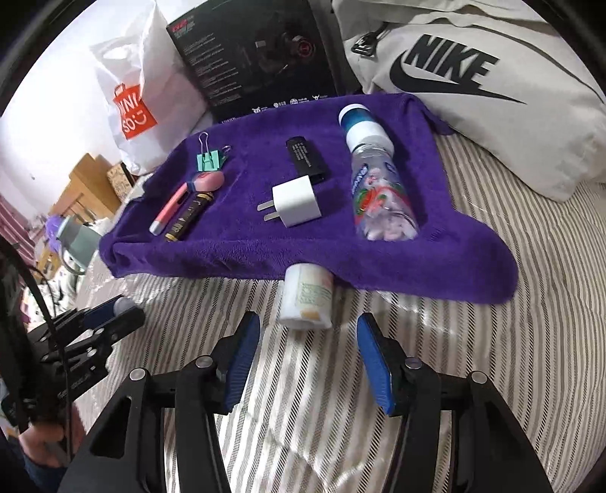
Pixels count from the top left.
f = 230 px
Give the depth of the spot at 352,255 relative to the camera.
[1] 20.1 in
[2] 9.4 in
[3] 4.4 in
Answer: [3]
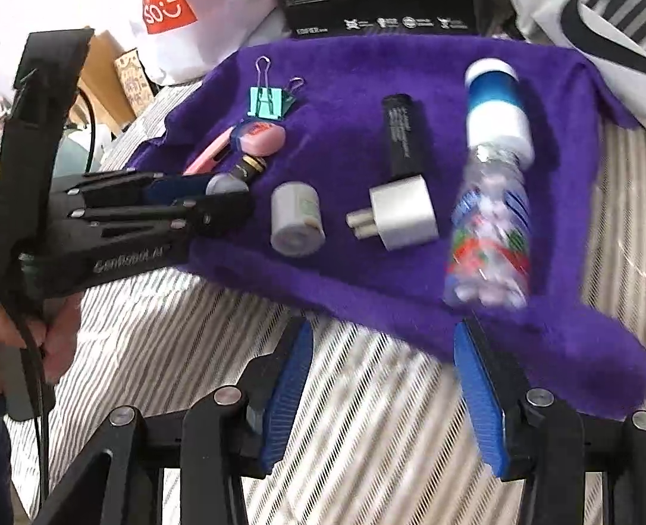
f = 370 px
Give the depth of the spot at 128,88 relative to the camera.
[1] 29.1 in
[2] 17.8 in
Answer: [1]
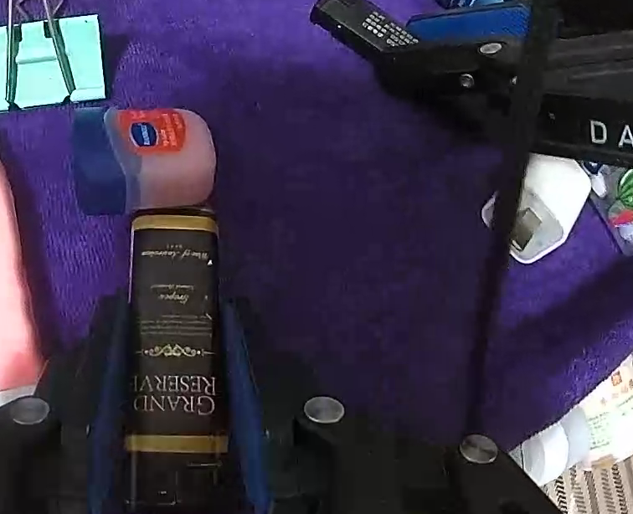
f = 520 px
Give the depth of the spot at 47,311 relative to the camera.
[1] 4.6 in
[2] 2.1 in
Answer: [1]
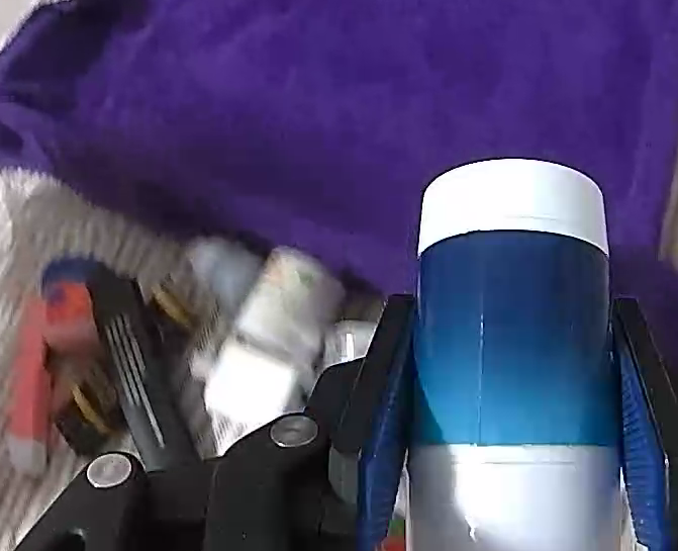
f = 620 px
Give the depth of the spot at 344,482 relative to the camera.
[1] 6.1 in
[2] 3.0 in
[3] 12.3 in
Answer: [2]
